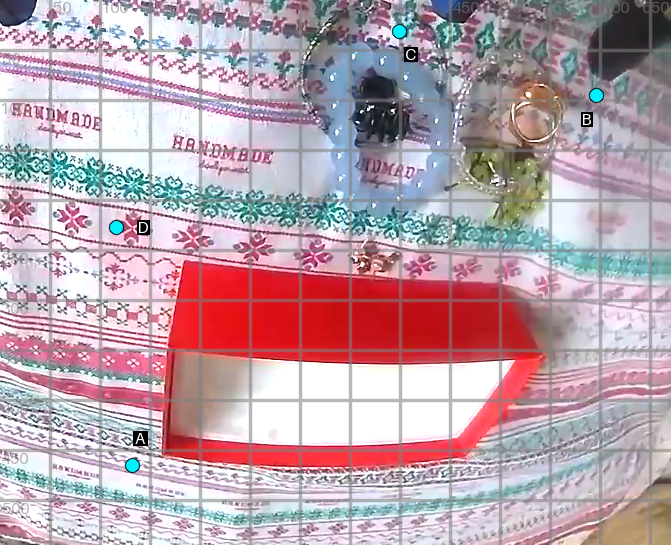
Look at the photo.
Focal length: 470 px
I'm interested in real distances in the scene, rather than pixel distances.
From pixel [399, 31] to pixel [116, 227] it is 150 millimetres.
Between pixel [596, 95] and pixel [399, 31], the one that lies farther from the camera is pixel [596, 95].
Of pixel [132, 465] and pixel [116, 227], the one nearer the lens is pixel [116, 227].
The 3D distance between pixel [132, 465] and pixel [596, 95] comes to 392 millimetres.
